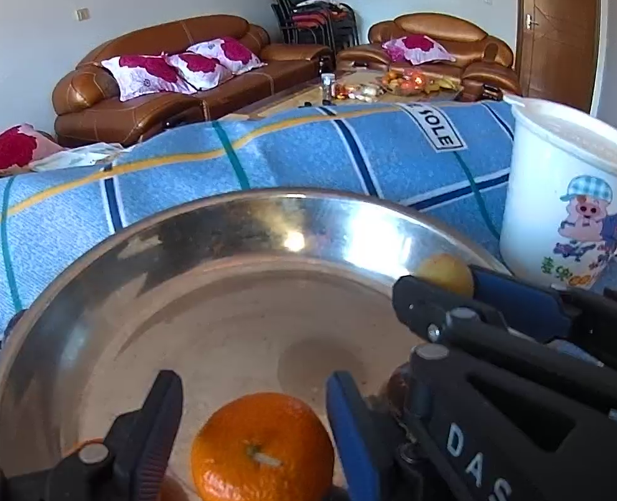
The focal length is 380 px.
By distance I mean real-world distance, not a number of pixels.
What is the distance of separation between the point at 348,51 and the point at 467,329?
3.450 metres

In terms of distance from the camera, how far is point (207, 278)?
0.685 ft

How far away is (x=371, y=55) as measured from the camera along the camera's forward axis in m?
2.926

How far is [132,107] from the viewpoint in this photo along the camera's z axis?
1.756 metres

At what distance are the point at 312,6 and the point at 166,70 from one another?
1.987 meters

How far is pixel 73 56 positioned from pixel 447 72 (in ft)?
9.017

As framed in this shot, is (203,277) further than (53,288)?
Yes

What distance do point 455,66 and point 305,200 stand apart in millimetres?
3272

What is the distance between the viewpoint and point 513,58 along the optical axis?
2866 mm

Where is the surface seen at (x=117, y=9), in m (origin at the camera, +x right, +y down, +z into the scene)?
(-1.304, -1.837, 2.147)

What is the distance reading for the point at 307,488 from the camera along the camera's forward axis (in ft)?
0.314

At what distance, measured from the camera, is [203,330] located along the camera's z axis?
0.186 metres

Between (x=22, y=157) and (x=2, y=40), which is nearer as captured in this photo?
(x=22, y=157)

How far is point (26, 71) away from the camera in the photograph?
5.645ft

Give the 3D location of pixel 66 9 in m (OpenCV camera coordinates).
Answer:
(-1.525, -1.703, 1.800)

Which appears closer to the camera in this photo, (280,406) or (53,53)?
(280,406)

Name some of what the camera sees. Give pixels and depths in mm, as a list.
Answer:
- shiny steel bowl [200, 258]: 211 mm
- round orange mandarin [262, 460]: 94 mm

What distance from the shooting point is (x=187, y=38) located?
2.500 meters
